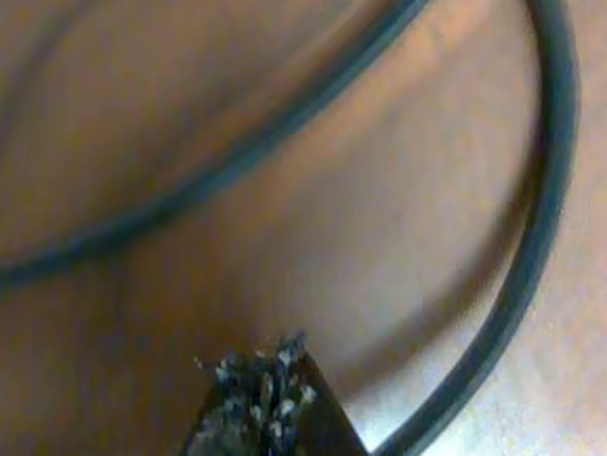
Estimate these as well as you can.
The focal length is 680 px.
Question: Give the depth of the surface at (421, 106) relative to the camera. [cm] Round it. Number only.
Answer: 11

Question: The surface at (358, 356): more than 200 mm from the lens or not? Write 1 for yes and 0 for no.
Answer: 0

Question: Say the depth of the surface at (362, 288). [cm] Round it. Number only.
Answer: 11

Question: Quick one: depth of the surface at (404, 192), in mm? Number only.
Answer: 107

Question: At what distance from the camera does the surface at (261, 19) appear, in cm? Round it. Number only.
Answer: 10

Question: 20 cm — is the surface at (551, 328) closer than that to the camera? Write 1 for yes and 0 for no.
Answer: 1

